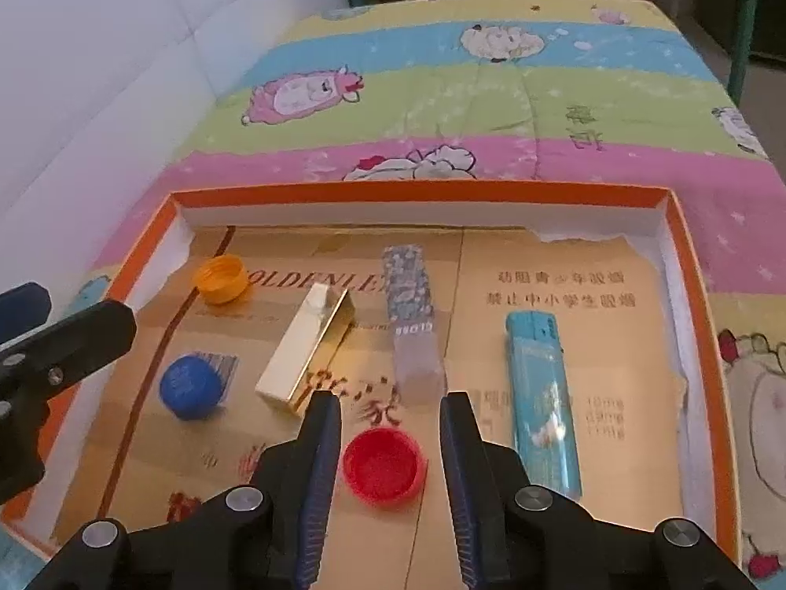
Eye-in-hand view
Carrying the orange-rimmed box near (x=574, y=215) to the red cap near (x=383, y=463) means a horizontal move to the left in the frame.
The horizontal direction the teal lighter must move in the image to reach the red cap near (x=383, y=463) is left.
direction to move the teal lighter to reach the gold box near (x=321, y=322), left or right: left
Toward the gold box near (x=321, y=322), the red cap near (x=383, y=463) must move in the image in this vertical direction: up.
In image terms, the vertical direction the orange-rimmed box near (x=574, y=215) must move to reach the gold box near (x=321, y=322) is down.
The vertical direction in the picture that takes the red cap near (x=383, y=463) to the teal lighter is up.
